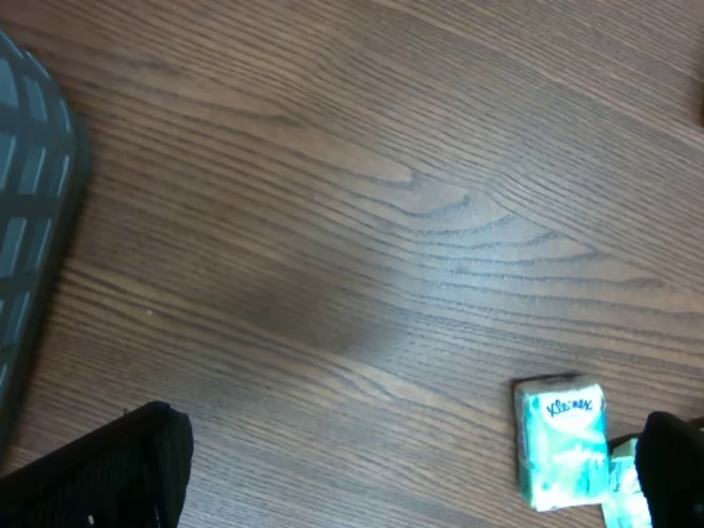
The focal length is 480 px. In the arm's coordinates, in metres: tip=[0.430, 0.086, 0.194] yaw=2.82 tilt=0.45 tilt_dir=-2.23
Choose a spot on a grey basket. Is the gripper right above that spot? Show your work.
Grey basket: at (12, 145)
Going straight down, the gripper lands at: (358, 310)
Error right in the image: about -0.137 m
Error up in the image: about 0.077 m
Image right, in the arm's axes = (cos(yaw), sin(yaw)) = (cos(2.82), sin(2.82)) = (-0.949, 0.316)
Image up, in the arm's axes = (-sin(yaw), cos(yaw)) = (-0.316, -0.949)
Move = error right * image right + error up * image up = -0.137 * (-0.949, 0.316) + 0.077 * (-0.316, -0.949) = (0.106, -0.116) m
Target = tip + move = (0.430, 0.086) + (0.106, -0.116) = (0.536, -0.030) m
Length of the move = sqrt(0.106^2 + (-0.116)^2) = 0.157 m
Lined up (within 0.02 m)? 0.157 >= 0.02, so no
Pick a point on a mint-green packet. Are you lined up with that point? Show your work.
Mint-green packet: at (559, 402)
Going straight down, the gripper lands at: (358, 310)
Error right in the image: about 0.119 m
Error up in the image: about -0.054 m
Image right, in the arm's axes = (cos(yaw), sin(yaw)) = (cos(2.82), sin(2.82)) = (-0.949, 0.316)
Image up, in the arm's axes = (-sin(yaw), cos(yaw)) = (-0.316, -0.949)
Move = error right * image right + error up * image up = 0.119 * (-0.949, 0.316) + (-0.054) * (-0.316, -0.949) = (-0.096, 0.089) m
Target = tip + move = (0.430, 0.086) + (-0.096, 0.089) = (0.334, 0.175) m
Length of the move = sqrt((-0.096)^2 + 0.089^2) = 0.131 m
Lined up (within 0.02 m)? 0.131 >= 0.02, so no
